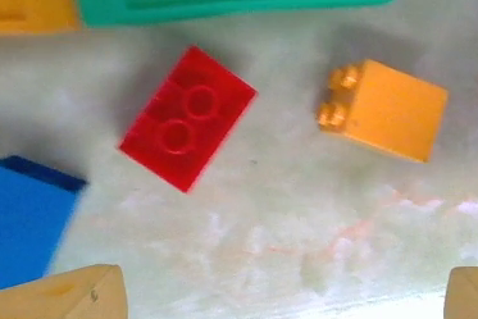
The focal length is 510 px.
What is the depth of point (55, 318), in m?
0.07
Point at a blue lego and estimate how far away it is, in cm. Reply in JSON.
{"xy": [21, 204], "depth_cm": 16.9}
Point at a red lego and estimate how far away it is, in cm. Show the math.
Location: (200, 101)
Edge pixels: (152, 169), (223, 67)
Size in the image = √((223 - 152)² + (169 - 67)²) = 124 px
True size ≈ 4.7 cm
Distance = focal length × true size / size in the image = 510 × 4.7 / 124 = 19.3 cm
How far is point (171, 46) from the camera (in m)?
0.21
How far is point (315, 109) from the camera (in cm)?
22.6
